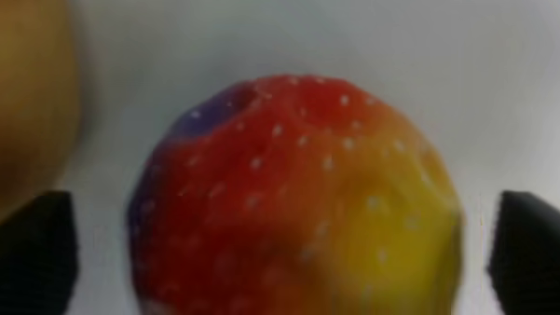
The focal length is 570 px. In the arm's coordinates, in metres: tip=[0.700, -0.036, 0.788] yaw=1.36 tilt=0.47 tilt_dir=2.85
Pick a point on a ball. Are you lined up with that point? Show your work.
Ball: at (300, 195)
Going straight down, the gripper lands at: (285, 233)
Gap right in the image ≈ 0.000 m
Gap up in the image ≈ 0.011 m
Image right, in the arm's axes = (cos(yaw), sin(yaw)) = (cos(1.36), sin(1.36)) = (0.209, 0.978)
Image up, in the arm's axes = (-sin(yaw), cos(yaw)) = (-0.978, 0.209)
Move = gap right × image right + gap up × image up = 0.000 × (0.209, 0.978) + 0.011 × (-0.978, 0.209) = (-0.011, 0.002) m
Target = tip + move = (0.700, -0.036) + (-0.011, 0.002) = (0.689, -0.034) m
Length of the move = √((-0.011)² + 0.002²) = 0.011 m
Lined up (within 0.02 m)? 0.011 < 0.02, so yes
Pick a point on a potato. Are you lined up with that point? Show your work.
Potato: at (16, 101)
Going straight down, the gripper lands at: (285, 233)
Gap right in the image ≈ -0.051 m
Gap up in the image ≈ 0.027 m
Image right, in the arm's axes = (cos(yaw), sin(yaw)) = (cos(1.36), sin(1.36)) = (0.209, 0.978)
Image up, in the arm's axes = (-sin(yaw), cos(yaw)) = (-0.978, 0.209)
Move = gap right × image right + gap up × image up = -0.051 × (0.209, 0.978) + 0.027 × (-0.978, 0.209) = (-0.037, -0.044) m
Target = tip + move = (0.700, -0.036) + (-0.037, -0.044) = (0.663, -0.080) m
Length of the move = √((-0.037)² + (-0.044)²) = 0.057 m
Lined up (within 0.02 m)? 0.057 ≥ 0.02, so no
